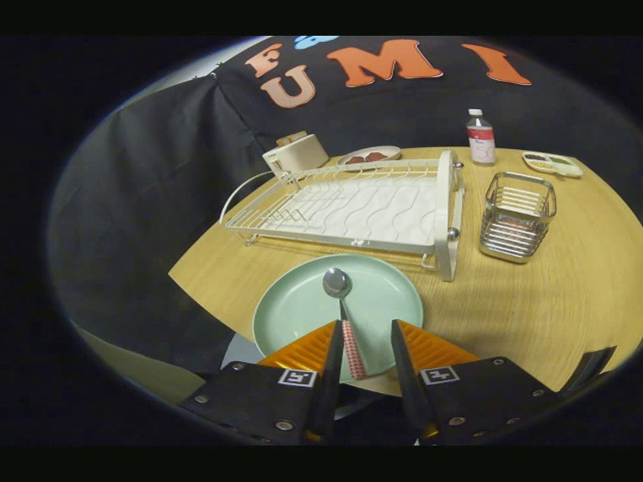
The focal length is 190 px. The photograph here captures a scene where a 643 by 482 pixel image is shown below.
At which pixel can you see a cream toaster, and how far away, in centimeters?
(295,155), 63.7 centimeters

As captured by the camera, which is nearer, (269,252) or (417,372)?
(417,372)

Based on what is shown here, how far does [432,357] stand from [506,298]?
16.1 centimetres

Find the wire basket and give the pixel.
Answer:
(518,214)

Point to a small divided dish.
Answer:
(552, 163)

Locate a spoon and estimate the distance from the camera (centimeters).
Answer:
(339, 295), 23.2 centimeters

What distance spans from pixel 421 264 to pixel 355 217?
169 millimetres

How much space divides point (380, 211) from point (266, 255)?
0.252 meters

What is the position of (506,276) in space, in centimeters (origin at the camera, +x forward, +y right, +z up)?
(14.7, 22.3, -4.3)

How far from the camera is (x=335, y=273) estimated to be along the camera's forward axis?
244 millimetres

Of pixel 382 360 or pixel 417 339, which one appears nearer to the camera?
pixel 417 339

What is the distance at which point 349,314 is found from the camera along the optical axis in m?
0.213

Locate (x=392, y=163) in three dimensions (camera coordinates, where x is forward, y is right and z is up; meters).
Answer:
(0.375, 0.153, 0.176)

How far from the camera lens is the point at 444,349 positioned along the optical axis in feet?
0.262

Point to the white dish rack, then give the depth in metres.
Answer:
(351,204), 0.398 metres

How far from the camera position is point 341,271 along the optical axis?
246mm

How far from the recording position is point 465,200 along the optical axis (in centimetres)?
26.6

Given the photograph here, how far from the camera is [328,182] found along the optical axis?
1.740 ft

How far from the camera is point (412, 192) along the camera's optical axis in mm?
338

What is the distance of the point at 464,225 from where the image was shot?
23.0cm

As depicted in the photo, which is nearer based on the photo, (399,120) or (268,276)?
(268,276)

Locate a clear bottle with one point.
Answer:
(479, 137)

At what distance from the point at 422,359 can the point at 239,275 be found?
40.1cm
